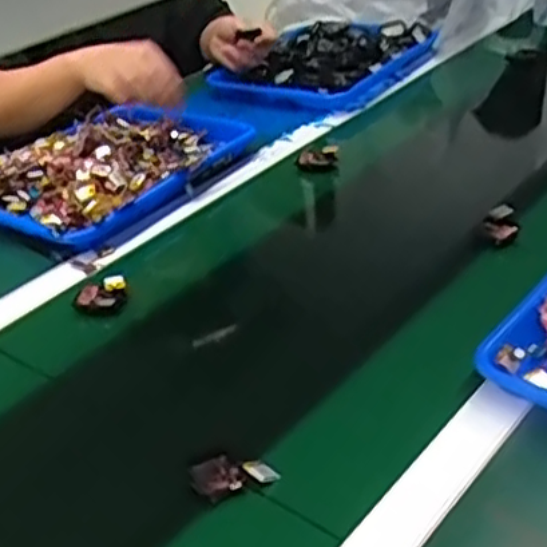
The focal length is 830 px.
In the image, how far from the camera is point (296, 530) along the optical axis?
541mm

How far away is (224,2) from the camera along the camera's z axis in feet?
4.798

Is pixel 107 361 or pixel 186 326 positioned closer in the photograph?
pixel 107 361

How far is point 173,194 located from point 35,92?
10.44 inches

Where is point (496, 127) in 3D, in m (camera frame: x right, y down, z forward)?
(0.467, -0.304, 1.788)

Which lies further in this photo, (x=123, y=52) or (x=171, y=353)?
(x=171, y=353)

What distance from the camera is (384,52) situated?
4.289ft

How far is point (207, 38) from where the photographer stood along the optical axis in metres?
1.271

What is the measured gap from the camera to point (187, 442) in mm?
1340

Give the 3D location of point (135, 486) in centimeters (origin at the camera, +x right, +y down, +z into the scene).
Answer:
(-23.0, 35.5, 136.1)

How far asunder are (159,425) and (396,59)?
26.98 inches

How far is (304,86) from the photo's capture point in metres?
1.204

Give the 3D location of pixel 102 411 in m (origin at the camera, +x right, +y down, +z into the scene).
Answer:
(-0.282, 0.227, 1.350)

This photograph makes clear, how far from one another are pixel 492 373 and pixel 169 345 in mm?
804

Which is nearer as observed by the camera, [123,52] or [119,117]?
[123,52]

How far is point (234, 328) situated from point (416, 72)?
0.537 m

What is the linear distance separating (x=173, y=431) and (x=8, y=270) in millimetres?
559

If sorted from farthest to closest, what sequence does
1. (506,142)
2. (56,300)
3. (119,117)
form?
1. (506,142)
2. (119,117)
3. (56,300)

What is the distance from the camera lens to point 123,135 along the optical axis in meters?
1.038

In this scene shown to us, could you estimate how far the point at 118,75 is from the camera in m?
0.954

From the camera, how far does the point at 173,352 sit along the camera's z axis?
135.7cm

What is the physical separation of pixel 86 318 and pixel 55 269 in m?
0.093

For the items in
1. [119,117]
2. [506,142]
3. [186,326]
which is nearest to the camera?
[119,117]
